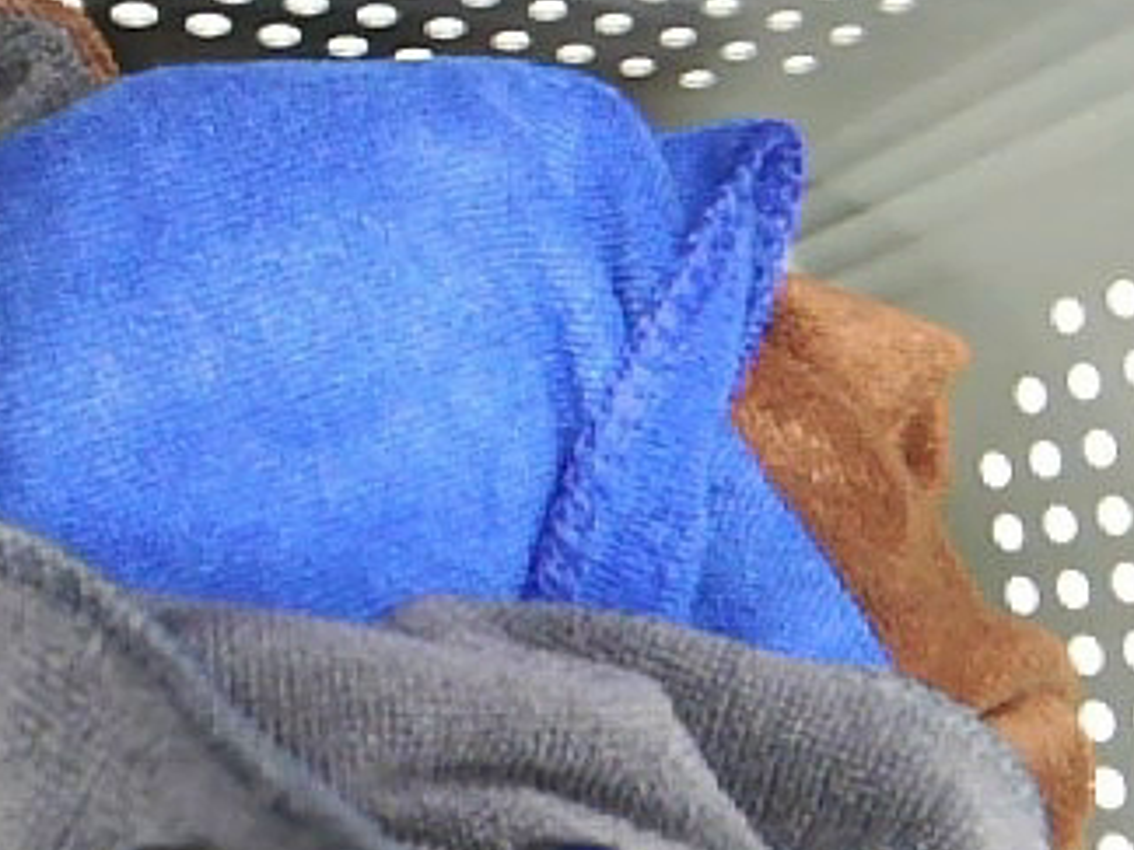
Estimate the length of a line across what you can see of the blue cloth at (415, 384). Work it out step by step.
Actual size ≈ 6.4 cm
Edge pixels: (396, 604), (444, 60)
Apparent size = sqrt((444 - 396)^2 + (604 - 60)^2) = 546 px
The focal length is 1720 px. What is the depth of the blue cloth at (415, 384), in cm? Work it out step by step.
Distance = focal length * actual size / apparent size = 1720 * 6.4 / 546 = 20.2 cm
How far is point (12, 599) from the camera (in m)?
0.132
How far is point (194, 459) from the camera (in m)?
0.184
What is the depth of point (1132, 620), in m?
0.258
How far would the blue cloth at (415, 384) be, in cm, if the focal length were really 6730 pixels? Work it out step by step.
Distance = focal length * actual size / apparent size = 6730 * 6.4 / 546 = 78.9 cm
